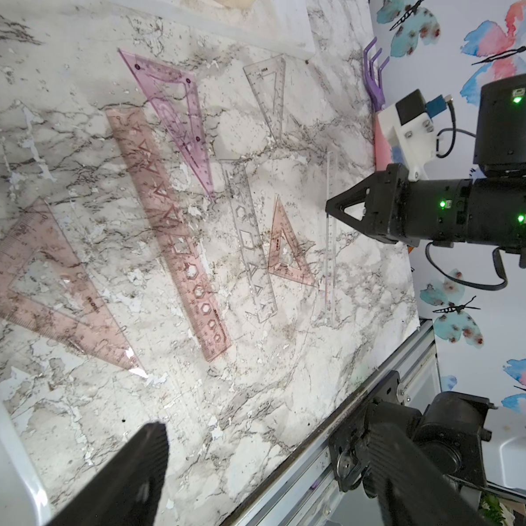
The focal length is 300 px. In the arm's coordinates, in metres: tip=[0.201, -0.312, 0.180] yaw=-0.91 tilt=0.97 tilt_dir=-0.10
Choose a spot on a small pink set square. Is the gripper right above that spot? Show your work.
Small pink set square: at (287, 247)
Where the gripper would land: (102, 375)
Error right in the picture ≈ 0.188 m
Error up in the picture ≈ 0.118 m
Picture right, in the arm's axes = (cos(yaw), sin(yaw)) = (cos(-0.91), sin(-0.91)) = (0.614, -0.790)
Picture up, in the arm's axes = (-sin(yaw), cos(yaw)) = (0.790, 0.614)
Move = error right × picture right + error up × picture up = 0.188 × (0.614, -0.790) + 0.118 × (0.790, 0.614) = (0.209, -0.076) m
New position = tip + move = (0.201, -0.312) + (0.209, -0.076) = (0.410, -0.388) m
Length of the move = √(0.209² + (-0.076)²) = 0.222 m
Lined up (within 0.02 m)? 0.222 ≥ 0.02, so no
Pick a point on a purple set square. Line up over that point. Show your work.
Purple set square: at (175, 119)
Where the gripper would land: (102, 375)
Error right in the picture ≈ 0.039 m
Error up in the picture ≈ 0.202 m
Picture right, in the arm's axes = (cos(yaw), sin(yaw)) = (cos(-0.91), sin(-0.91)) = (0.614, -0.790)
Picture up, in the arm's axes = (-sin(yaw), cos(yaw)) = (0.790, 0.614)
Move = error right × picture right + error up × picture up = 0.039 × (0.614, -0.790) + 0.202 × (0.790, 0.614) = (0.184, 0.093) m
New position = tip + move = (0.201, -0.312) + (0.184, 0.093) = (0.385, -0.219) m
Length of the move = √(0.184² + 0.093²) = 0.206 m
Lined up before moving (within 0.02 m)? 0.206 ≥ 0.02, so no
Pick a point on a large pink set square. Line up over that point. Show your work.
Large pink set square: at (42, 283)
Where the gripper would land: (102, 375)
Error right in the picture ≈ -0.041 m
Error up in the picture ≈ 0.058 m
Picture right, in the arm's axes = (cos(yaw), sin(yaw)) = (cos(-0.91), sin(-0.91)) = (0.614, -0.790)
Picture up, in the arm's axes = (-sin(yaw), cos(yaw)) = (0.790, 0.614)
Move = error right × picture right + error up × picture up = -0.041 × (0.614, -0.790) + 0.058 × (0.790, 0.614) = (0.021, 0.068) m
New position = tip + move = (0.201, -0.312) + (0.021, 0.068) = (0.222, -0.244) m
Length of the move = √(0.021² + 0.068²) = 0.071 m
Lined up before moving (within 0.02 m)? 0.071 ≥ 0.02, so no
